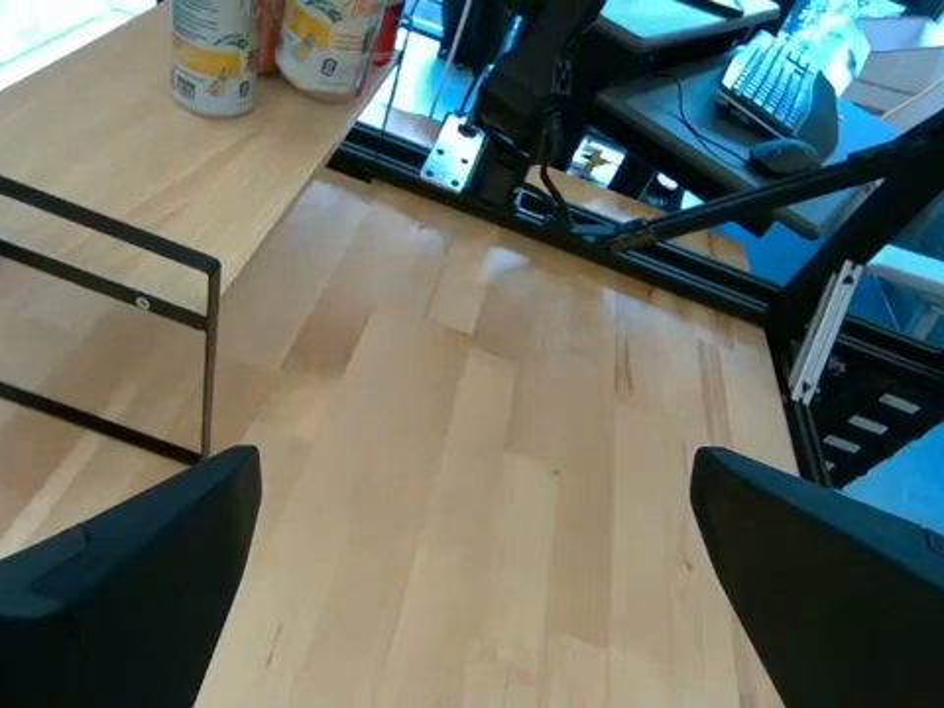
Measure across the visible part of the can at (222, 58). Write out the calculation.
True size ≈ 5.3 cm
Opposite edges: (174, 58), (256, 58)
Size in the image = 256 − 174 = 82 px
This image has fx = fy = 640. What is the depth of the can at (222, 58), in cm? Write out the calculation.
Depth = focal length × true size / size in the image = 640 × 5.3 / 82 = 41.4 cm
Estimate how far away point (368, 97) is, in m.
0.522
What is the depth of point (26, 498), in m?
0.382
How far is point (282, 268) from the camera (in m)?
0.577
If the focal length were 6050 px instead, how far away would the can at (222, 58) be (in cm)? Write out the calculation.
Depth = focal length × true size / size in the image = 6050 × 5.3 / 82 = 391.0 cm
